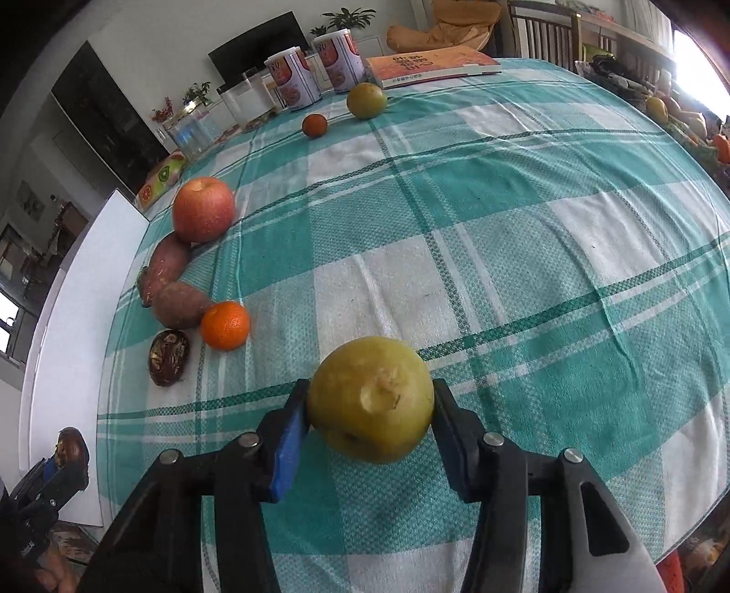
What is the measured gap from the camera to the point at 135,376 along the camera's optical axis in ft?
0.653

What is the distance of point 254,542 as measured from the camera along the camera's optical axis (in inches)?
1.54

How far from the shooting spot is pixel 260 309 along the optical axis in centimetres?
18.2

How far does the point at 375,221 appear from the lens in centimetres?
19.0

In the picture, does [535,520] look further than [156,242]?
No

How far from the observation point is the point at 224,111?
387mm

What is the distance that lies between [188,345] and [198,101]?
47.3 cm

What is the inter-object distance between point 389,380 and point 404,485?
5.9cm

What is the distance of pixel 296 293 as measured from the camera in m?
0.179

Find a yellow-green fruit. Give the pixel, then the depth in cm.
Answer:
(371, 399), 8.9 cm

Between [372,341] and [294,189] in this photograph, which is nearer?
[372,341]

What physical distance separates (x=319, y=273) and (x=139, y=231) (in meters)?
0.407

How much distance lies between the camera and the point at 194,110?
1.088ft

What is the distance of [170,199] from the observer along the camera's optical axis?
0.382 metres

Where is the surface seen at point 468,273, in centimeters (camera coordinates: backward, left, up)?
(-15.0, -5.6, 2.3)

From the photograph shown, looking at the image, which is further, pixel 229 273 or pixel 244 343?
pixel 229 273

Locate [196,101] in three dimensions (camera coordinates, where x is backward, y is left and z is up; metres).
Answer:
(-0.329, 0.316, 0.388)

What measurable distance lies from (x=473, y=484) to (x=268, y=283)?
0.583 feet
